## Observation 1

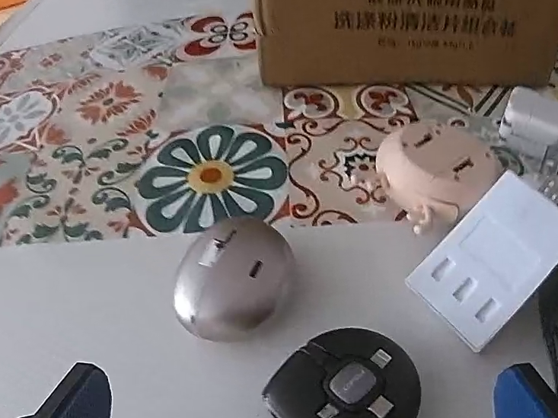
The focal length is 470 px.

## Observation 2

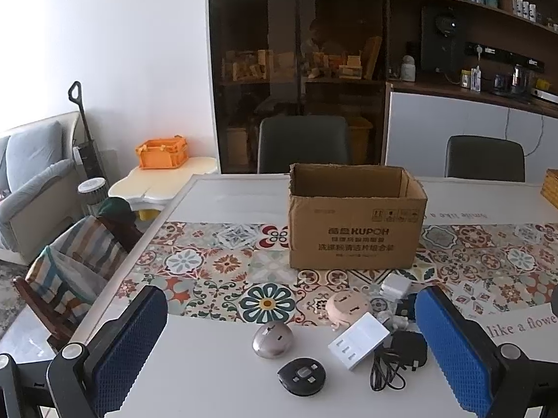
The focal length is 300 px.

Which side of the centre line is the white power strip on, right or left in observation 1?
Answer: right
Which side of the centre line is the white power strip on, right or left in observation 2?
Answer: right
